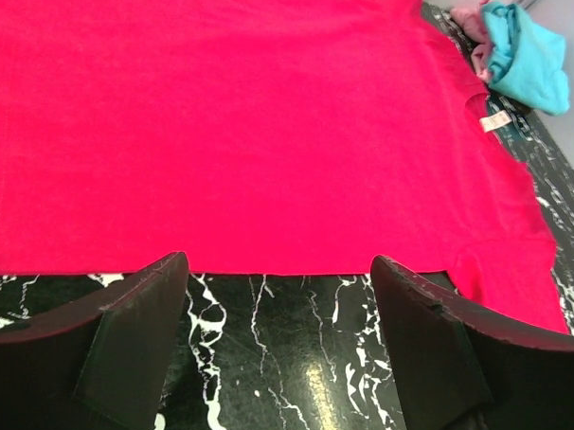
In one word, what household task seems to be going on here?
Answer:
Folding
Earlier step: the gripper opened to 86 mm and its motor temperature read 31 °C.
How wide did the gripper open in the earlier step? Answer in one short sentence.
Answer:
The gripper opened to 86 mm.
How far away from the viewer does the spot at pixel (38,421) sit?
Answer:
63 millimeters or so.
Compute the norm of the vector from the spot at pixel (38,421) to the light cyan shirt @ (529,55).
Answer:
I get 815 millimeters.
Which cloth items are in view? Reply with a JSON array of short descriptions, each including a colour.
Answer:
["bright pinkish-red garment", "folded turquoise cloth", "folded pale pink cloth"]
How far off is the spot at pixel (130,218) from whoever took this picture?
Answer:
259 millimeters.
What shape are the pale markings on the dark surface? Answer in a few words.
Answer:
Irregular, branching veins
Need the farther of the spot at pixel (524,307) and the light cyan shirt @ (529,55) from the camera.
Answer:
The light cyan shirt @ (529,55) is more distant.
